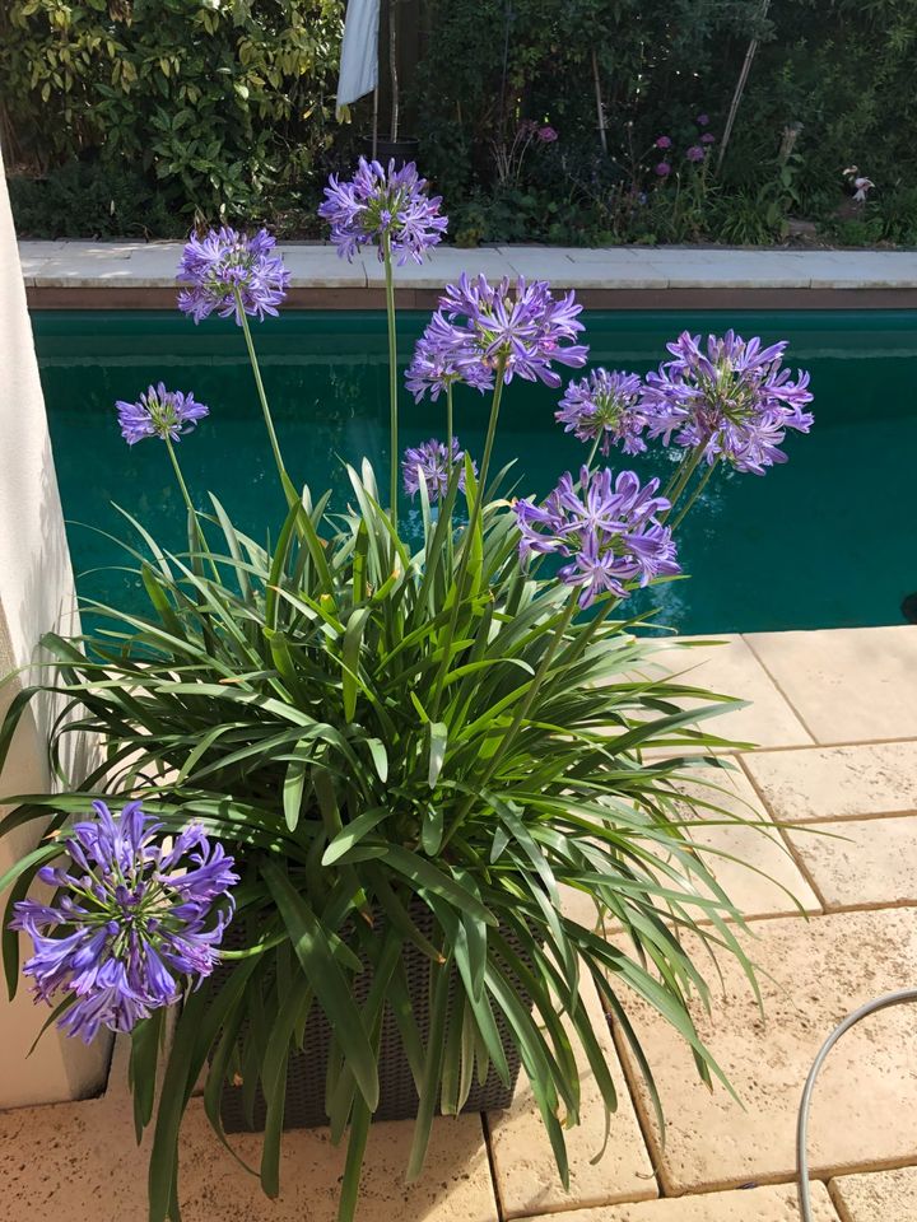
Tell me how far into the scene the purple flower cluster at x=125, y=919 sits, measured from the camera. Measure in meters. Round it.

Roughly 1.47 m from the viewpoint.

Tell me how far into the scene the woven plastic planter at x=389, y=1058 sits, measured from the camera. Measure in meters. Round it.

Roughly 1.97 m from the viewpoint.

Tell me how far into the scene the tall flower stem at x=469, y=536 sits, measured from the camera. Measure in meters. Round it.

Roughly 1.94 m from the viewpoint.

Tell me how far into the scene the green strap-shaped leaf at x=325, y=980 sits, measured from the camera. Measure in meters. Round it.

Roughly 1.74 m from the viewpoint.

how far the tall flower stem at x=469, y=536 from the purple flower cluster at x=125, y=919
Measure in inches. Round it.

It comes to 27 in.

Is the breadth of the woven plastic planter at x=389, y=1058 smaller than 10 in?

no

